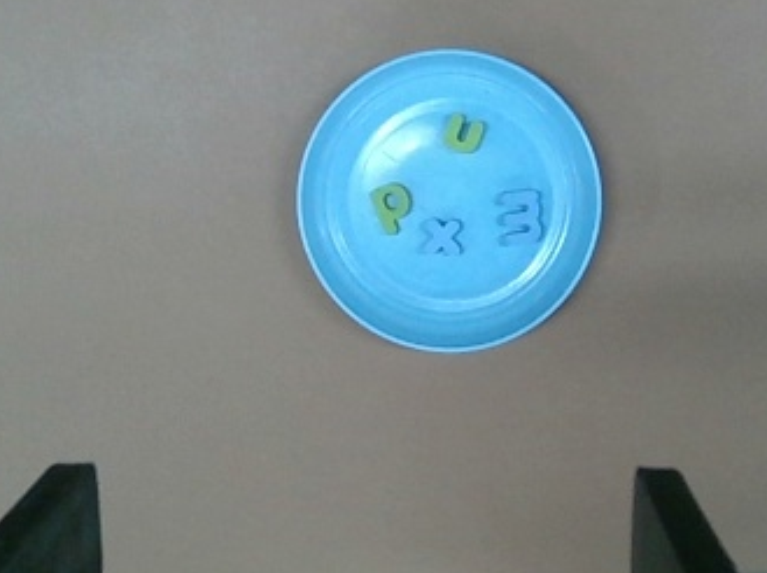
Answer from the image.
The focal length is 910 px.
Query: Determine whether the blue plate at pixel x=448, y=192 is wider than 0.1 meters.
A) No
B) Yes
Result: B) Yes
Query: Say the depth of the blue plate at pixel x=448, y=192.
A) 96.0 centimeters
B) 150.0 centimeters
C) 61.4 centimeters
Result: C) 61.4 centimeters
